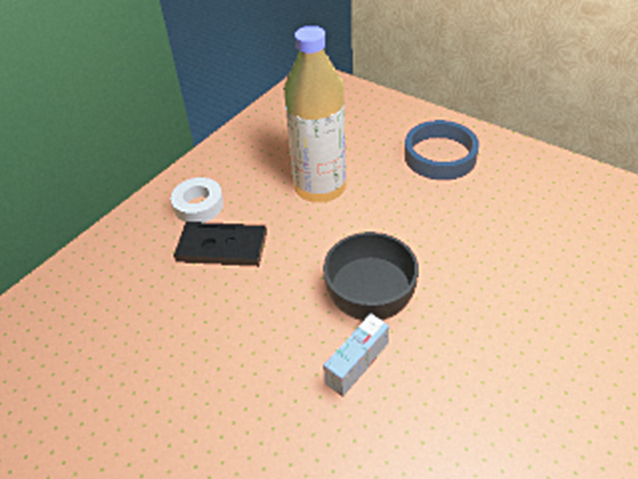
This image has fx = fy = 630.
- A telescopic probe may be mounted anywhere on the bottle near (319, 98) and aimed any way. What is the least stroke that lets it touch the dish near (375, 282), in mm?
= 92
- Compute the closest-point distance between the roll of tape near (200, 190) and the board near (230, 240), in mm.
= 8
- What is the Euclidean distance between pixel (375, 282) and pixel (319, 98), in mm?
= 202
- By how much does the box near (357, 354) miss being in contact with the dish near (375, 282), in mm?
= 9
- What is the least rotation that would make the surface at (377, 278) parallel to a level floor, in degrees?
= 0
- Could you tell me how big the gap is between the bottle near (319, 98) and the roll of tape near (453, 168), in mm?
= 82
